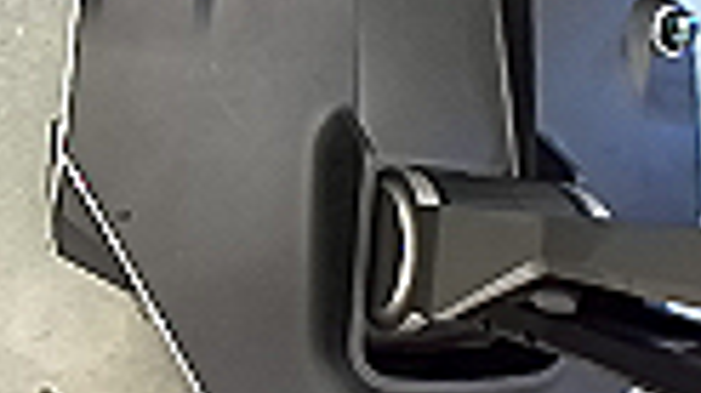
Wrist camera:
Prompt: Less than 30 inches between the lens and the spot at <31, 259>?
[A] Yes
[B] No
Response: [A]

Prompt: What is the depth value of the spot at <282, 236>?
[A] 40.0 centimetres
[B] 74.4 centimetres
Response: [A]

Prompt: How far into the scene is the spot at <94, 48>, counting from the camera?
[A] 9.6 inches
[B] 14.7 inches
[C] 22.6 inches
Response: [B]

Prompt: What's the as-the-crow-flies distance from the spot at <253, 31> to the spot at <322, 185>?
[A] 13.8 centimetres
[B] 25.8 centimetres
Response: [A]

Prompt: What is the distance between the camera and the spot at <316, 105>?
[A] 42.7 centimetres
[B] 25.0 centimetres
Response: [A]

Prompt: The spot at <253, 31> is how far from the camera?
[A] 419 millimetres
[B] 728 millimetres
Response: [A]

